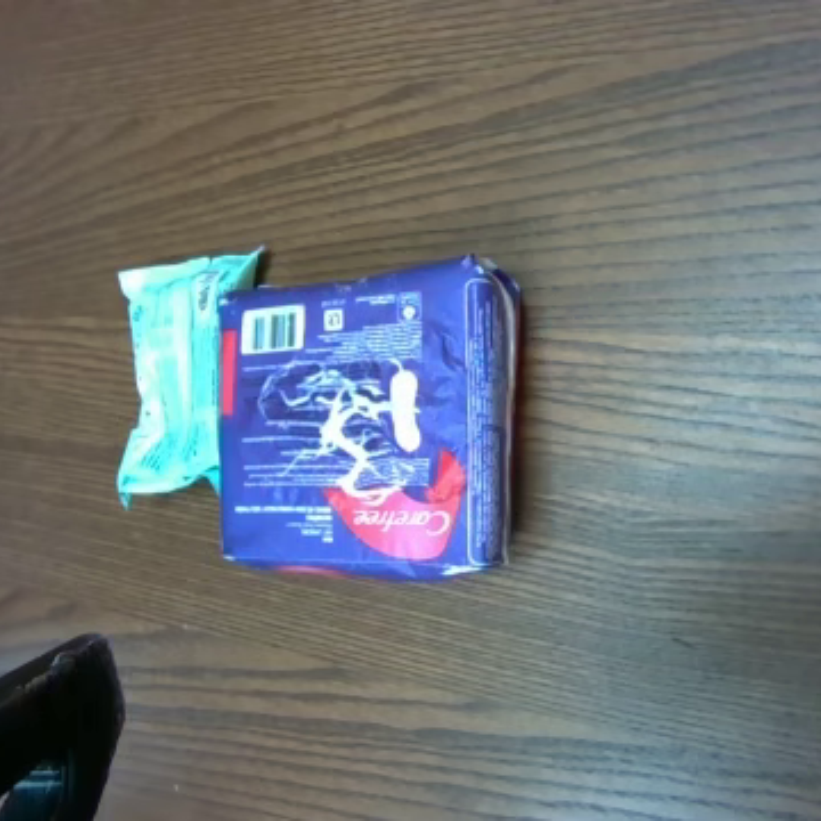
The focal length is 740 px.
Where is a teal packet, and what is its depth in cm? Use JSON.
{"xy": [172, 293], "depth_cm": 37.5}
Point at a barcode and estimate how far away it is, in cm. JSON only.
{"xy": [274, 327], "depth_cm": 31.1}
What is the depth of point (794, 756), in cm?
27.7
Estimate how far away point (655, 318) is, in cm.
30.8
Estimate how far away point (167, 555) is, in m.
0.399
